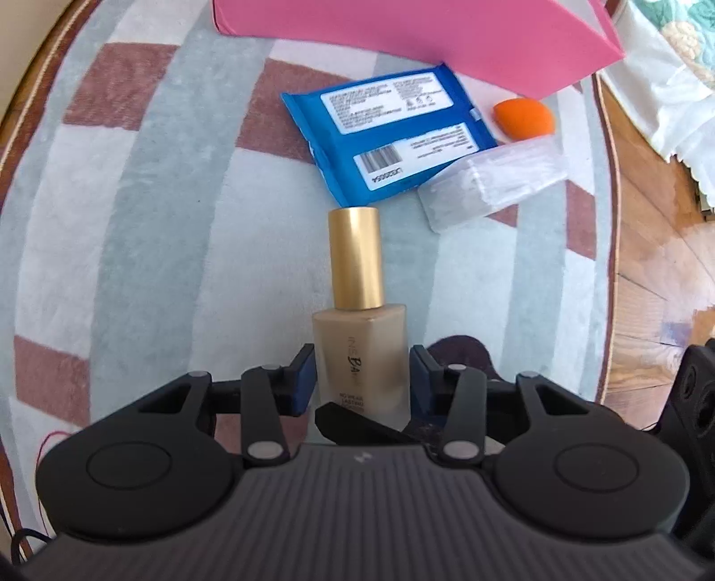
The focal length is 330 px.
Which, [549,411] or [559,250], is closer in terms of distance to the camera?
[549,411]

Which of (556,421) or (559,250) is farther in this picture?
(559,250)

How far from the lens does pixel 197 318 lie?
0.161m

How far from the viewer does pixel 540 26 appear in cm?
14.7

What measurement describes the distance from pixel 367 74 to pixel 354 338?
176 mm

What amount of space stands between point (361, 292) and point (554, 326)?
0.657ft

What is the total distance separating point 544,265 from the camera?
243mm

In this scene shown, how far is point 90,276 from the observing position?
141mm

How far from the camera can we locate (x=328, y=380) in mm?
136

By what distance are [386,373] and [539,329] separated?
0.172 meters

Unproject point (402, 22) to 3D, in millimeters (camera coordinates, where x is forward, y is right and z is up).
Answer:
(166, 27, 162)

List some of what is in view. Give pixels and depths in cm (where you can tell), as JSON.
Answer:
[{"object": "checked rug", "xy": [157, 201], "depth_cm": 15.6}, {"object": "clear plastic box", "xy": [492, 179]}, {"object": "pink box", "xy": [424, 31], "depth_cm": 17.5}, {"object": "blue wipes pack", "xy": [389, 129], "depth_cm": 18.5}, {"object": "orange sponge", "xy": [523, 118], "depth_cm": 21.0}]

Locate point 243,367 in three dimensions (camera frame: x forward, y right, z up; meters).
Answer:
(0.168, -0.063, -0.049)

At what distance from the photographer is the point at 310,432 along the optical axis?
0.582 ft

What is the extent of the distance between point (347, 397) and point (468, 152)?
0.168 meters

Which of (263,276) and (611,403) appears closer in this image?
(263,276)

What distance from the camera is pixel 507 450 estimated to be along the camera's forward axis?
57 millimetres

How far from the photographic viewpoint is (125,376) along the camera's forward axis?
14.6 centimetres
